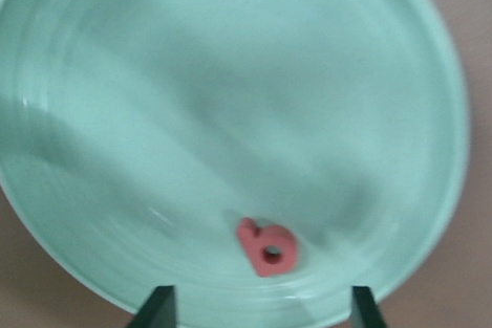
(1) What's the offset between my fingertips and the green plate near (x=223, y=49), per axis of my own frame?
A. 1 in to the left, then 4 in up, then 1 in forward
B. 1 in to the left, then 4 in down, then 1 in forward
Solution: A. 1 in to the left, then 4 in up, then 1 in forward
